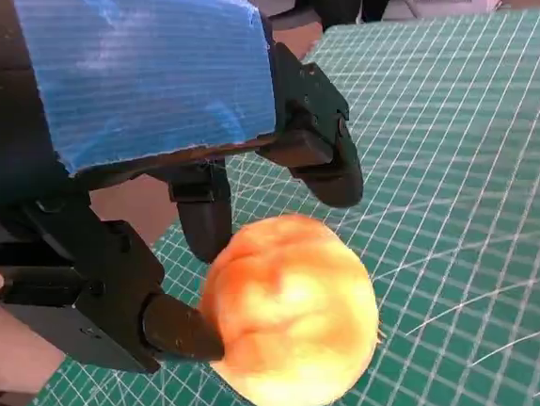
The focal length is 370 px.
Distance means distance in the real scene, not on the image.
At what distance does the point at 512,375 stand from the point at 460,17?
24.5cm

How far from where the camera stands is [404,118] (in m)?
0.228

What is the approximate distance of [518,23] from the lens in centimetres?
23.7

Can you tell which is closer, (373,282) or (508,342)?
(508,342)

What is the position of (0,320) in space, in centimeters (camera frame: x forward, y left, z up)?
(55.1, 40.8, -17.8)

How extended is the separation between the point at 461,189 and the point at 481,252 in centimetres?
3.6

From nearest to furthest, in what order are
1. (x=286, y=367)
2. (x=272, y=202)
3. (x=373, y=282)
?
(x=286, y=367)
(x=373, y=282)
(x=272, y=202)

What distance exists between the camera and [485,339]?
13.8cm

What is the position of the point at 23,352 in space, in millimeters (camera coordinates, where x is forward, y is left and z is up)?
(577, 391, -238)

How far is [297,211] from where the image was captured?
217 mm

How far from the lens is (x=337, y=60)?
29.9cm

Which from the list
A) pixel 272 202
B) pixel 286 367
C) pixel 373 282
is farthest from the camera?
pixel 272 202

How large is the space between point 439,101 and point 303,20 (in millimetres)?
962

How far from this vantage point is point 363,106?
0.250m

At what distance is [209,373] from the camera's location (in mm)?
176

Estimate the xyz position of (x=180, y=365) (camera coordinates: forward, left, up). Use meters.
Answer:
(0.185, 0.045, -0.082)

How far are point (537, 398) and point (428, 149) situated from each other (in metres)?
0.127

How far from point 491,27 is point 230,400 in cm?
27.7

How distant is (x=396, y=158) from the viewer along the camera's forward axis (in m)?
0.211

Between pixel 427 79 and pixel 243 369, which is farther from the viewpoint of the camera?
pixel 427 79

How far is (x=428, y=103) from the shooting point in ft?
0.744

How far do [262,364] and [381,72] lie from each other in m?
0.223

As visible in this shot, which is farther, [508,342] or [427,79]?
[427,79]
